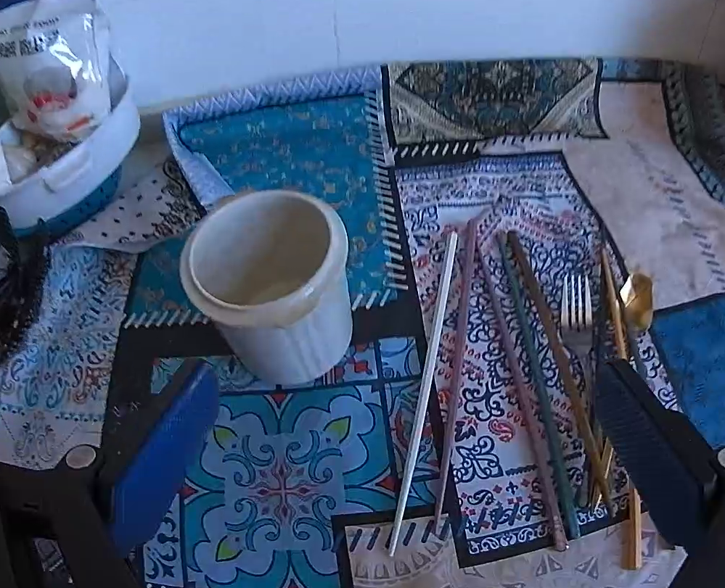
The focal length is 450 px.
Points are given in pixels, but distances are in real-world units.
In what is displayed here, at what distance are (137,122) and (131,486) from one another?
392mm

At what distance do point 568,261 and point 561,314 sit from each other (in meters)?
0.051

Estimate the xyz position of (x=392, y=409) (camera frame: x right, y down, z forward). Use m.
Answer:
(0.018, 0.072, 0.272)

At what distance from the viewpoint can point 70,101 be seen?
0.284 m

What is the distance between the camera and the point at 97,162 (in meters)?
0.312

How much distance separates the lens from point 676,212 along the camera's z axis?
1.119 ft

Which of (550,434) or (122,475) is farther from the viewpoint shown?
(550,434)

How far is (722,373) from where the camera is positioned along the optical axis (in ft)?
0.823

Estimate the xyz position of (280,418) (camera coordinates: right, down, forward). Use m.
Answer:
(-0.052, 0.079, 0.272)

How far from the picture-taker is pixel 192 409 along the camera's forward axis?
0.103 metres

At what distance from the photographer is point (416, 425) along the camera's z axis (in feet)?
0.854

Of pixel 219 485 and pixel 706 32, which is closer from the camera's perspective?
pixel 219 485

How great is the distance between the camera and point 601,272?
1.013 feet

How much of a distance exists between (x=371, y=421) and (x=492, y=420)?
0.244 ft

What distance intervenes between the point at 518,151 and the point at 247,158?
0.269 metres

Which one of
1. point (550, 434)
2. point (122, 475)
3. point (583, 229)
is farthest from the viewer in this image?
point (583, 229)

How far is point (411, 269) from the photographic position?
1.085 feet

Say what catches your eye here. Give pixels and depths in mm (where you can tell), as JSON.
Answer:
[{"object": "silver fork", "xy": [576, 296], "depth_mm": 303}, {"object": "empty white ribbed cup", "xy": [275, 288]}, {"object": "white chopstick", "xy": [425, 386], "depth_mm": 273}, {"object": "bag", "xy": [57, 118], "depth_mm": 289}, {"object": "gold spoon", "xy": [636, 296], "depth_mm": 286}]
